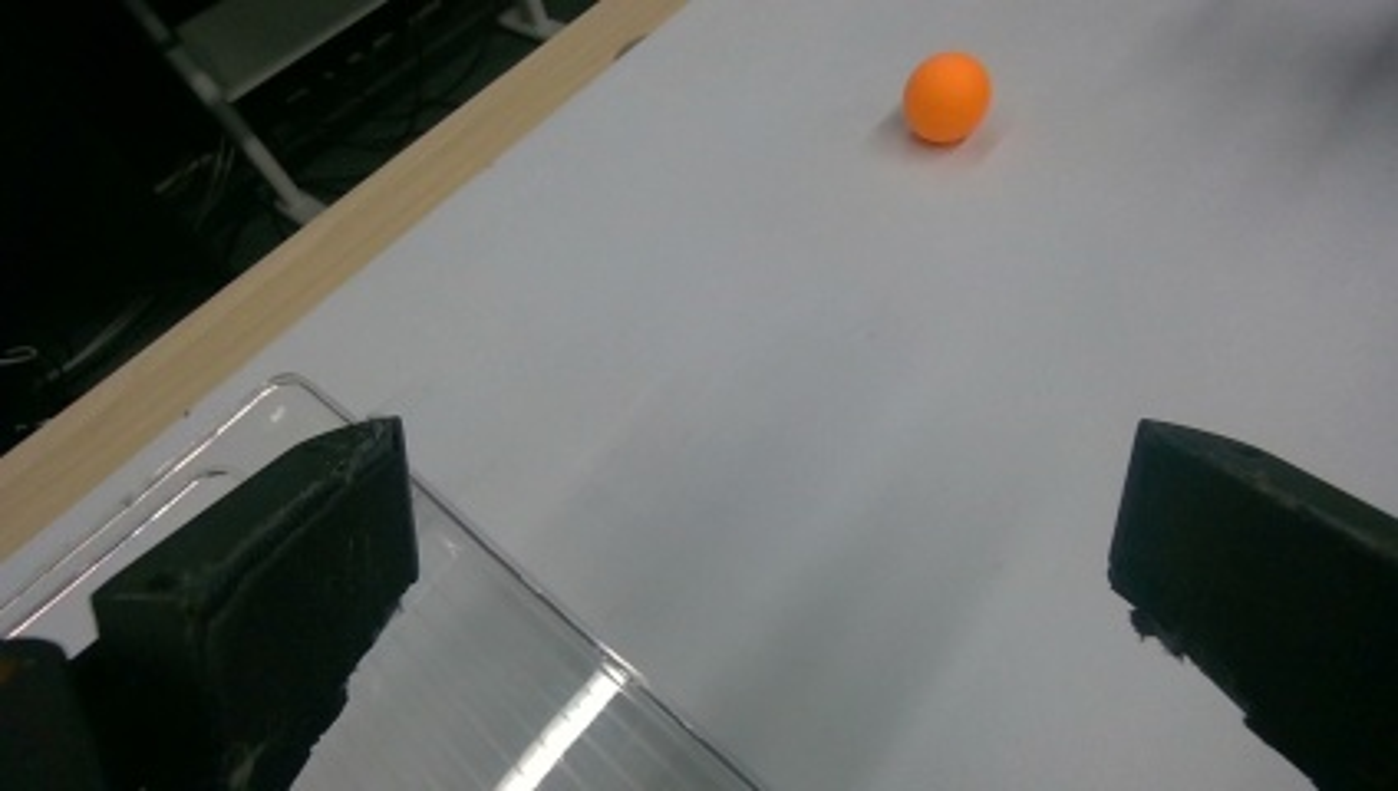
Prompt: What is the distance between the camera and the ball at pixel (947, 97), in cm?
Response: Roughly 33.0 centimetres.

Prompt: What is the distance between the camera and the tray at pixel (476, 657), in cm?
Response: Roughly 25.4 centimetres.

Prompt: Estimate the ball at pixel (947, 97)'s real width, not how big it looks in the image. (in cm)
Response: Roughly 4.1 centimetres.

